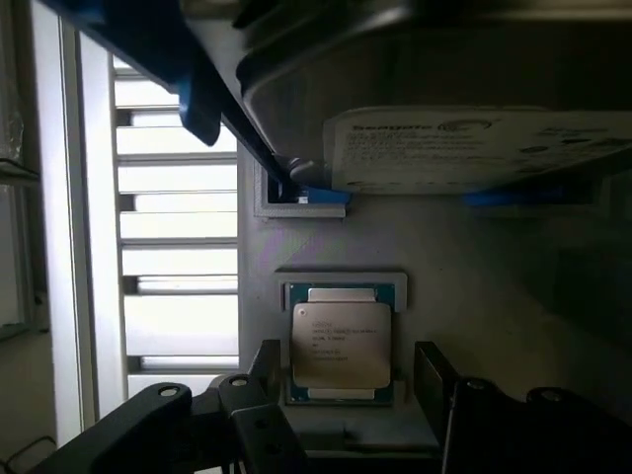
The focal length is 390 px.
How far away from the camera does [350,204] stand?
17.5 cm

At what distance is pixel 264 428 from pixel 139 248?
0.14 metres

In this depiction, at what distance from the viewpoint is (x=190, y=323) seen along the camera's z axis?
0.19 metres

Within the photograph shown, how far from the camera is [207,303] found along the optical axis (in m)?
0.19

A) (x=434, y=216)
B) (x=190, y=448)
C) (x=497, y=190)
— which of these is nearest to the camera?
(x=190, y=448)

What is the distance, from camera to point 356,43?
0.120ft

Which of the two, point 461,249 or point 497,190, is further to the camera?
point 461,249

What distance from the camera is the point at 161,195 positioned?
0.611ft

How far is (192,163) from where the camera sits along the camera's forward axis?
184mm

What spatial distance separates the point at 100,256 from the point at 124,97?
0.08 m

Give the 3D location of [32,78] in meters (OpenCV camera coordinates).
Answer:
(-0.720, -0.415, 0.977)

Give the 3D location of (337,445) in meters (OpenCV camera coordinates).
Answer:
(0.010, 0.093, 0.175)

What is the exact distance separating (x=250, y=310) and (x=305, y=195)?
5.9 cm

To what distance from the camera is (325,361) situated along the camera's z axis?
16.7 centimetres

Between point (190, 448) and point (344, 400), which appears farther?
point (344, 400)

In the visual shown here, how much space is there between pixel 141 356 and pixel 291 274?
0.09 meters

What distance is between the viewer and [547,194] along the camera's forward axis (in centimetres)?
14.7

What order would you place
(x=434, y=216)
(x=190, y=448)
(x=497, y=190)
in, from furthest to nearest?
(x=434, y=216), (x=497, y=190), (x=190, y=448)

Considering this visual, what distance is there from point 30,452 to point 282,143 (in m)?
1.41

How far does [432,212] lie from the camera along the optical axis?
0.571 ft

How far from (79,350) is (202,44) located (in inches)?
7.74

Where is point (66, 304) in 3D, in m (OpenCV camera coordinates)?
(-0.121, 0.031, 0.188)

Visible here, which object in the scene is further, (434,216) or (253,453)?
(434,216)
